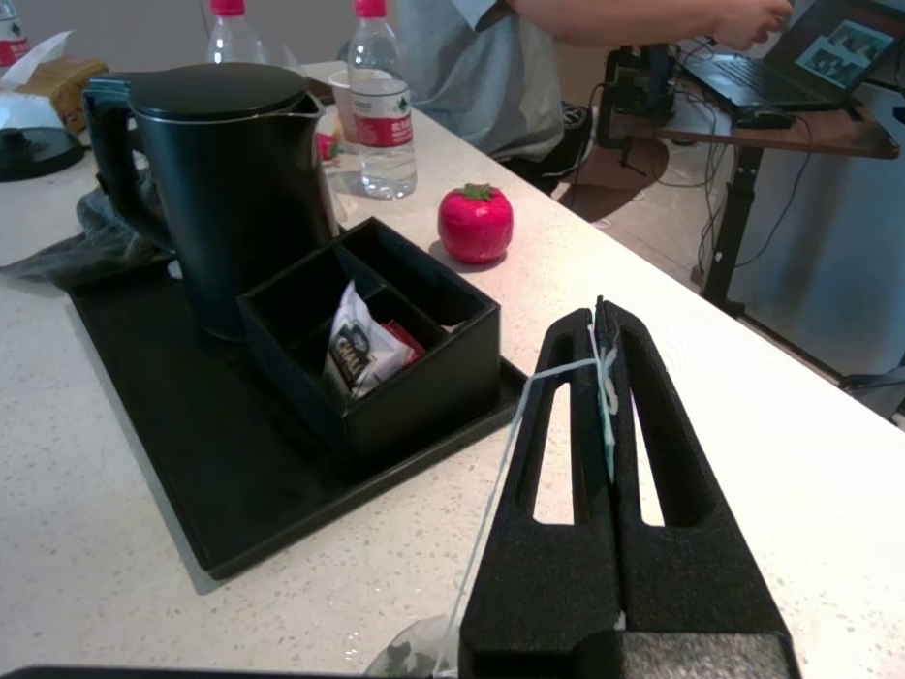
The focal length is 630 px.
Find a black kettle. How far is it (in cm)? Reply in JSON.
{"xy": [225, 114], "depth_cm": 40.9}
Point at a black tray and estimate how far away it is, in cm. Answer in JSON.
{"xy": [259, 485], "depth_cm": 39.6}
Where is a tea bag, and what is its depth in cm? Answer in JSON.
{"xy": [367, 354], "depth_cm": 39.3}
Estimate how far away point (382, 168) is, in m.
0.714
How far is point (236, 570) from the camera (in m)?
0.349
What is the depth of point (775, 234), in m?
1.713
